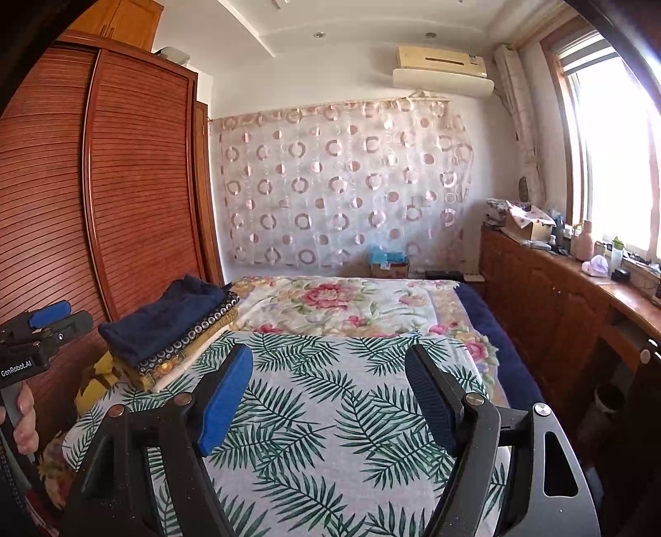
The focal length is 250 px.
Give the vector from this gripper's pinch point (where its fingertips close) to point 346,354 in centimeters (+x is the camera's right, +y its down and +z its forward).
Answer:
(2.9, 8.6, 31.5)

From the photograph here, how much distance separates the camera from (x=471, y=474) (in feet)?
0.146

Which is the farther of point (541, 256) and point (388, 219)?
point (388, 219)

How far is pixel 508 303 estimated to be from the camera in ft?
4.816

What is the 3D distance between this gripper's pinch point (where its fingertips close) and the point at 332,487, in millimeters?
206

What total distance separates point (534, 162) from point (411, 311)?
1.561 meters

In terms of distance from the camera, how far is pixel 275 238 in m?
2.172

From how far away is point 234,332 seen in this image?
1.769 ft

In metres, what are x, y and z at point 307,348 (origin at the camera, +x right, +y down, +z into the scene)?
(-0.040, 0.118, 0.466)

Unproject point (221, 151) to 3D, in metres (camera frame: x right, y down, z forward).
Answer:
(-0.965, -1.195, 1.955)

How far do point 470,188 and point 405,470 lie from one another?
2099 mm

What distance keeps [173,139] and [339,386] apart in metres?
1.327

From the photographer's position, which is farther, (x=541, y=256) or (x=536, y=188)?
(x=536, y=188)

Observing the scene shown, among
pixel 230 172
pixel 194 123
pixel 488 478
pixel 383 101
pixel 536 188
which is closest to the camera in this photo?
pixel 488 478

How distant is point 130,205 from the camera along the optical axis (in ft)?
2.595

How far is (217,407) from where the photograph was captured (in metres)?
0.077

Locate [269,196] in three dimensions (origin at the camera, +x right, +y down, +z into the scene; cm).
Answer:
(-49.8, -74.8, 205.1)

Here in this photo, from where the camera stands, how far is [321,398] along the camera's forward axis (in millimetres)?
348

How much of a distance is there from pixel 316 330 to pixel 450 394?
37.40 inches

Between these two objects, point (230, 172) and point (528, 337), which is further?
point (230, 172)

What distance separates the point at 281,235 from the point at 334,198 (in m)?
0.545

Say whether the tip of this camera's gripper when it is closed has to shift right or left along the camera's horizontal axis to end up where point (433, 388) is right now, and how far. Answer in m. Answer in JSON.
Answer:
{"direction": "right", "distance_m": 0.037}

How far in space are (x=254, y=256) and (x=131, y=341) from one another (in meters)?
1.962

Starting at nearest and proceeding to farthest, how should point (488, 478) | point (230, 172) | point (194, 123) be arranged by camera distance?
point (488, 478), point (194, 123), point (230, 172)

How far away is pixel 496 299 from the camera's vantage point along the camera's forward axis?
1654 millimetres

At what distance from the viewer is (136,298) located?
2.808 ft

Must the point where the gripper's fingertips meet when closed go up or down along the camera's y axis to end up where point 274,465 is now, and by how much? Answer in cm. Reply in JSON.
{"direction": "down", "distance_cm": 17.7}
